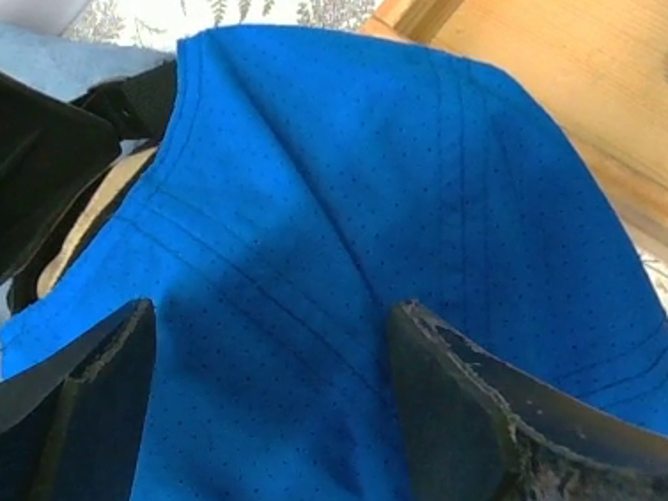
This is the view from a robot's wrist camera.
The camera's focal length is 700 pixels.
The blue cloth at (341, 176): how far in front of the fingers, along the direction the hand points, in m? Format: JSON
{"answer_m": 0.030}
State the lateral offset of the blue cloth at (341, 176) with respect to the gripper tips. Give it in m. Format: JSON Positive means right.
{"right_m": 0.016}
